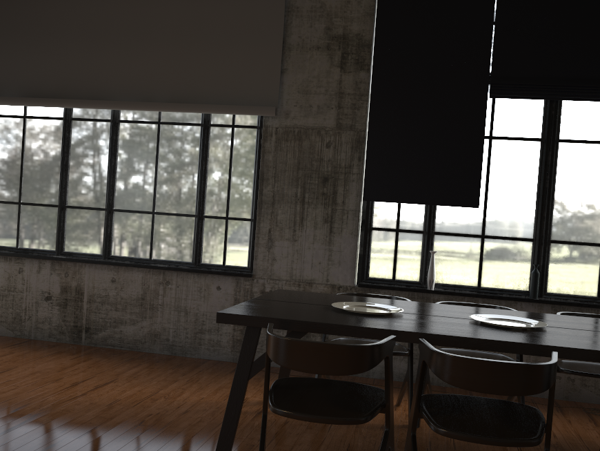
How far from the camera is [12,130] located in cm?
753

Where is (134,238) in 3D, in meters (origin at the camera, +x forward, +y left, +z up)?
(7.18, 1.92, -0.15)

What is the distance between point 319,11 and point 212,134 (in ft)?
5.85

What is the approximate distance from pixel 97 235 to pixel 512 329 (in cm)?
506

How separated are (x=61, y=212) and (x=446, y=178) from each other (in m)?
4.48

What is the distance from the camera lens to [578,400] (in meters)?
6.05

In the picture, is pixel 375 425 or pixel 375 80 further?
pixel 375 80

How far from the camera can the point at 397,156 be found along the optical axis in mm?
6475

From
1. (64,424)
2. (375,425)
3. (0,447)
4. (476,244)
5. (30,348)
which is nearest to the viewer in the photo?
(0,447)

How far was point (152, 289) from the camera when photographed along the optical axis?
702 centimetres

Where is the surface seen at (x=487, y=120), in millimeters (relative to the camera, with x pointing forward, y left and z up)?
(6369, -1961, 1097)

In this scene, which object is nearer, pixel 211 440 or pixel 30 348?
pixel 211 440

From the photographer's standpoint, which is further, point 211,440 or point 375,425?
point 375,425

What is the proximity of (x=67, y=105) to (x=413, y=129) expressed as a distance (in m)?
3.91

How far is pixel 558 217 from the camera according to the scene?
621 centimetres

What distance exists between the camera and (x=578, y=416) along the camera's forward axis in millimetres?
5551

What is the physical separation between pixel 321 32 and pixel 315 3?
0.31 metres

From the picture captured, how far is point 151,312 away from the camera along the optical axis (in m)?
7.02

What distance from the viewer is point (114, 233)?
23.7 ft

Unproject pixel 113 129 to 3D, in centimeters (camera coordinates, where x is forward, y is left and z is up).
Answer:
(721, 216, 111)

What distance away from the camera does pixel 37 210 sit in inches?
293

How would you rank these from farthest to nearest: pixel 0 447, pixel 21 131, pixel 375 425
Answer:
pixel 21 131
pixel 375 425
pixel 0 447

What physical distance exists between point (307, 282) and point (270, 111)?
1.89 metres
